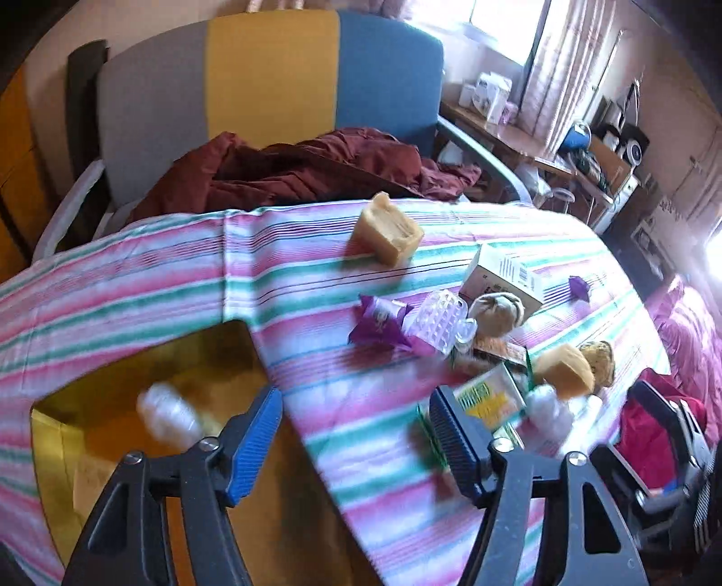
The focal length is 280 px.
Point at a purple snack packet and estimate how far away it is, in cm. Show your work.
Position in the image: (379, 324)
Edge pixels: (379, 343), (384, 299)
Apparent span = √((384 − 379)² + (343 − 299)²) = 44 px
Physical span ≈ 4.1 cm
Distance = focal length × physical span / apparent span = 280 × 4.1 / 44 = 26.1 cm
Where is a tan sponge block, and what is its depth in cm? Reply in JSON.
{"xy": [395, 236], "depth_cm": 29.8}
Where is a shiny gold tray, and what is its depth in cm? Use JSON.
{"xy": [292, 536], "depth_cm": 16.1}
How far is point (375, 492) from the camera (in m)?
0.19
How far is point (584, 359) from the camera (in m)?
0.22
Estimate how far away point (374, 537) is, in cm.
16.6
